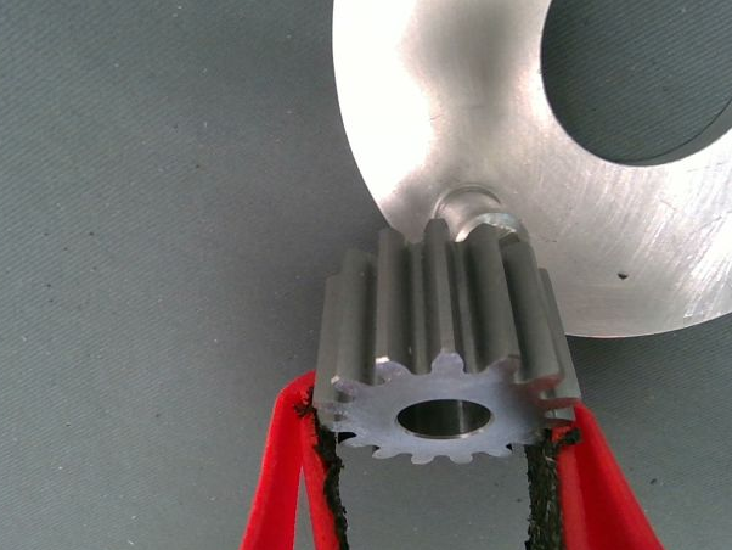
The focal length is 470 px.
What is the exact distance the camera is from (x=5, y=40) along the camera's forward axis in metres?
0.10

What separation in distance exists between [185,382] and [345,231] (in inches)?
2.48

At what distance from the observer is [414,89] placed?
0.10 meters

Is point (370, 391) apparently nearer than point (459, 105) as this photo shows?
Yes

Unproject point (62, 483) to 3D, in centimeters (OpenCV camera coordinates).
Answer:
(-9.3, 6.4, 14.6)

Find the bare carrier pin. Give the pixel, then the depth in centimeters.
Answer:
[471,207], 9.9 centimeters

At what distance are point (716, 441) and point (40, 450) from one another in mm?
203

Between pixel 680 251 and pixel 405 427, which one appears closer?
pixel 405 427

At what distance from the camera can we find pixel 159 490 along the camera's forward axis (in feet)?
0.48

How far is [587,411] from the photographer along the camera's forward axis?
0.246 feet

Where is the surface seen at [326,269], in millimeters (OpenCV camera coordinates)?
(-10, -1, 120)

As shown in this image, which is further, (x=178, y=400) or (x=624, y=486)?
(x=178, y=400)

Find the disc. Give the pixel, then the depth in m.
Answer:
(468, 90), 0.098 m

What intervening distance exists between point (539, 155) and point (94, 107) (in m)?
0.10

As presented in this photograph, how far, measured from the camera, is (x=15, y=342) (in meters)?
0.13

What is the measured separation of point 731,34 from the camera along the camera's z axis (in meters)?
0.10

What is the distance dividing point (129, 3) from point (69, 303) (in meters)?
0.07

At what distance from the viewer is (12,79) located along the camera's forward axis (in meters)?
0.11

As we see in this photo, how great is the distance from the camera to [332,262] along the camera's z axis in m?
0.12
